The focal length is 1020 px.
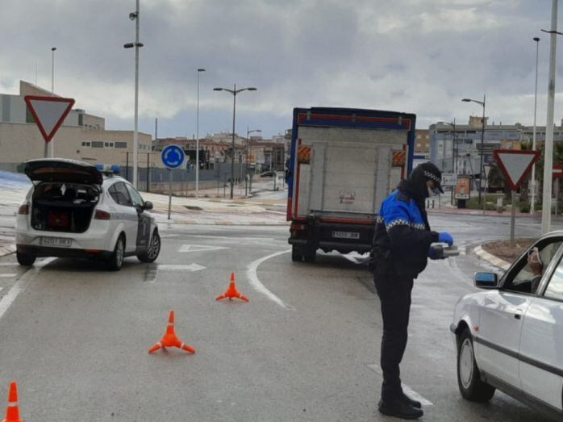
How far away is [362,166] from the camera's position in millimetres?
21568

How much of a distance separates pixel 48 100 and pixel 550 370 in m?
12.9

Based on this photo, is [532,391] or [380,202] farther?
[380,202]

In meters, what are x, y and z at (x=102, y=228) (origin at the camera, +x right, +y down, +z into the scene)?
(-3.15, 0.31, 17.80)

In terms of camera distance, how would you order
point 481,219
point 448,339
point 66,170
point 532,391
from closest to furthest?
point 532,391, point 448,339, point 66,170, point 481,219

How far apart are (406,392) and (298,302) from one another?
6251 millimetres

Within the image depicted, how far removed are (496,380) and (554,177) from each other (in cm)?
6399

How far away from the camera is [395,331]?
790cm

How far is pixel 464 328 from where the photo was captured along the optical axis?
863 centimetres

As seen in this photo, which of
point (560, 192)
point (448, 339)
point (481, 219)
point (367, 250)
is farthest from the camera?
point (560, 192)

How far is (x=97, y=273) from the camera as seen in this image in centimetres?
1803

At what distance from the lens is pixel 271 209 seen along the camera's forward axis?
5606 cm

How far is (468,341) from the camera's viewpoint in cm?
845

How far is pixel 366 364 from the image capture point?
9930 millimetres

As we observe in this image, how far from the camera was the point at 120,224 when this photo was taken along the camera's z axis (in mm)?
18324

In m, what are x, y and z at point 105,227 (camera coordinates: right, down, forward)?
(-3.11, 0.30, 17.83)

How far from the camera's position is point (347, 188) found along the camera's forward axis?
21.6 m

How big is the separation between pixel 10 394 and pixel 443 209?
222 feet

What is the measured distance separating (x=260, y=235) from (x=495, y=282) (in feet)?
80.5

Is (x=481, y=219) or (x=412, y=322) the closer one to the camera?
(x=412, y=322)

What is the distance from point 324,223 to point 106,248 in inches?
212

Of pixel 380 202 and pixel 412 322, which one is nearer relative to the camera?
pixel 412 322

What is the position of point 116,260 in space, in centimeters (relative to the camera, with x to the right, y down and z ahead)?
(-296, 88, 1817)
